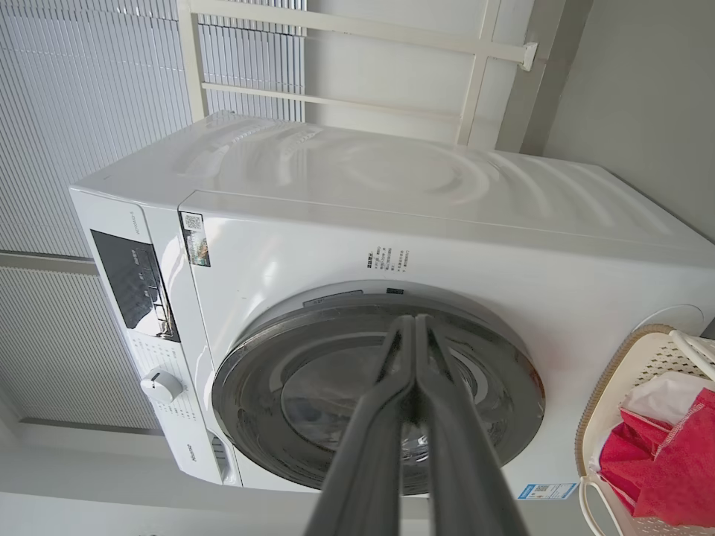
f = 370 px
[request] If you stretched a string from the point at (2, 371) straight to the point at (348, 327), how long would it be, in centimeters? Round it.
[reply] 208
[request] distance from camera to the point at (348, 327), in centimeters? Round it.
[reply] 41
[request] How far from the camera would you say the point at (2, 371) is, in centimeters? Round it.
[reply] 173
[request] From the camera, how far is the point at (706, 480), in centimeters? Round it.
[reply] 32
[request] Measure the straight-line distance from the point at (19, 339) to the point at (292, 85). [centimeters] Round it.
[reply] 155
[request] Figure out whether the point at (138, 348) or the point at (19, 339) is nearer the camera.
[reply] point at (138, 348)
